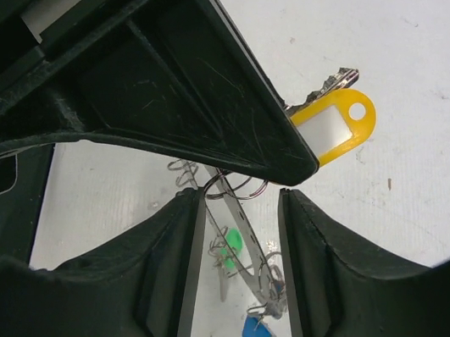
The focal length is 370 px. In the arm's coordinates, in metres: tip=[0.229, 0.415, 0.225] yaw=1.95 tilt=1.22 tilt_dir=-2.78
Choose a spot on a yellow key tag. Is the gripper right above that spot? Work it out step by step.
Yellow key tag: pixel (334, 123)
Spot straight below the gripper: (232, 247)
Offset right in the image ≈ 0.032 m
Offset up in the image ≈ 0.022 m
Image right, in the arm's axes = (cos(yaw), sin(yaw)) = (cos(1.95), sin(1.95)) = (-0.370, 0.929)
Image up, in the arm's axes = (-sin(yaw), cos(yaw)) = (-0.929, -0.370)
Move = offset right · image right + offset up · image up = 0.032 · (-0.370, 0.929) + 0.022 · (-0.929, -0.370) = (-0.032, 0.022) m
Target = tip + move = (0.229, 0.415) + (-0.032, 0.022) = (0.197, 0.437) m
Distance to move = √((-0.032)² + 0.022²) = 0.039 m
Lined up (within 0.02 m)? 0.039 ≥ 0.02, so no
